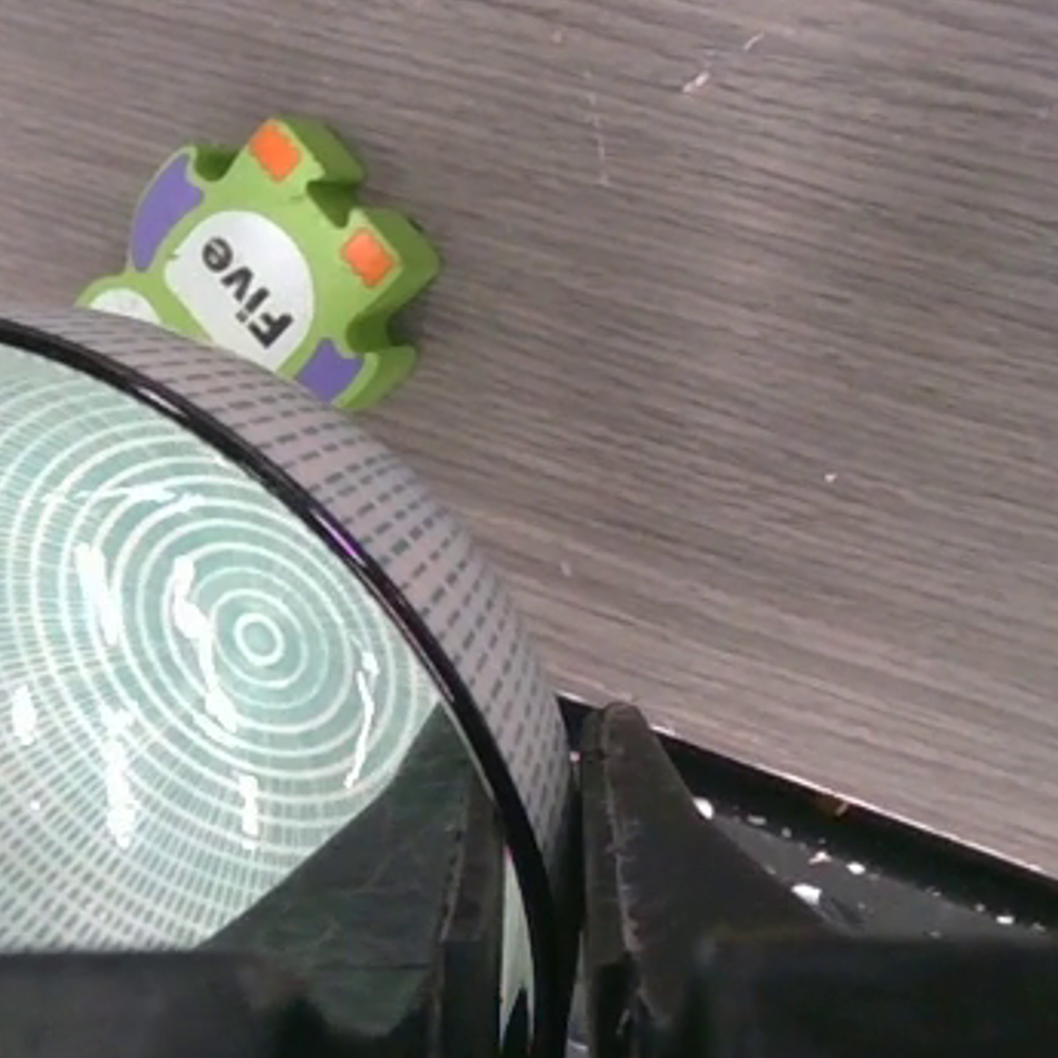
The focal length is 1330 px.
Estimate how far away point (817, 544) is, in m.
0.24
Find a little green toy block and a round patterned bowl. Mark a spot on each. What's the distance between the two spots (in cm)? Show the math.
Little green toy block: pixel (280, 271), depth ~ 23.7 cm
Round patterned bowl: pixel (154, 614), depth ~ 15.6 cm
Gap in the image plane ~ 5.9 cm
Depth gap = 23.7 - 15.6 = 8.1 cm
Distance = sqrt(gap in the image plane**2 + depth gap**2) = sqrt(5.9**2 + 8.1**2) = 10.0 cm
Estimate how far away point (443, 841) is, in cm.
9.9
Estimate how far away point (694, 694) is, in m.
0.25
